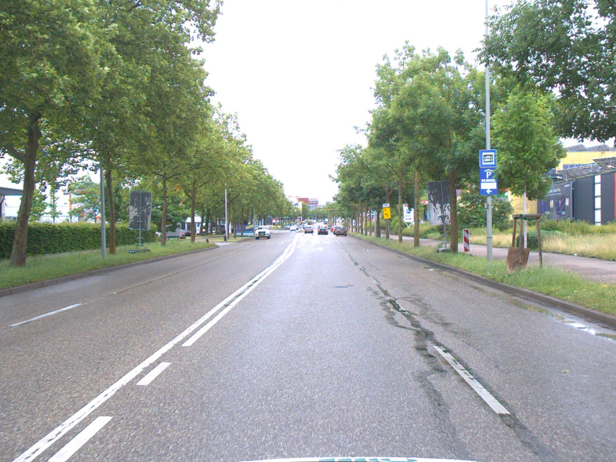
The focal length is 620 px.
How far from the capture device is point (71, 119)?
86.4 feet

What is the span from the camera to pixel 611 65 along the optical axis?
10.6 m

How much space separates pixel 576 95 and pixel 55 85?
409 inches

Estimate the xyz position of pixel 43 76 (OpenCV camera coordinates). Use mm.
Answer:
(-5168, -2883, 12383)

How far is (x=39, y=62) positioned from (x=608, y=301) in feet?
38.6

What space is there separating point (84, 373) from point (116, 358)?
2.30 feet

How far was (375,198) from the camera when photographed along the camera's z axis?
6179 cm

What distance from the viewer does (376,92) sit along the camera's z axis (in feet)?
122

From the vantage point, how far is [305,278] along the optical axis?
18.3 m

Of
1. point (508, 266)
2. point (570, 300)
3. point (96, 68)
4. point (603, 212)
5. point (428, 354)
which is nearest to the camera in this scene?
point (428, 354)

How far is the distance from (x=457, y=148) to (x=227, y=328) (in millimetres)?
16803

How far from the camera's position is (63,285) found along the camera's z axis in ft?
63.2

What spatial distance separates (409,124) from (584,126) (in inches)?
585

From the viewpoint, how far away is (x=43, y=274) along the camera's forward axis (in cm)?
2076

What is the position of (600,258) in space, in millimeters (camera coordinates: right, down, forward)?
(11544, 1042, 24034)

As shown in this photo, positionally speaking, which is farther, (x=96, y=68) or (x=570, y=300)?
(x=96, y=68)

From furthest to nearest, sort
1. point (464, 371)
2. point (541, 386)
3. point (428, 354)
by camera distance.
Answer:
1. point (428, 354)
2. point (464, 371)
3. point (541, 386)

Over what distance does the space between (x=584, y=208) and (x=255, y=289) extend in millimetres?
43170

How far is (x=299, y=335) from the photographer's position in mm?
8885

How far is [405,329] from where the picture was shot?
9421mm

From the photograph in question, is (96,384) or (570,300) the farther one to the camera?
(570,300)

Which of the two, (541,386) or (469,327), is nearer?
(541,386)

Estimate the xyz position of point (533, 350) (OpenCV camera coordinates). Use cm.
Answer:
(286, 145, 776)
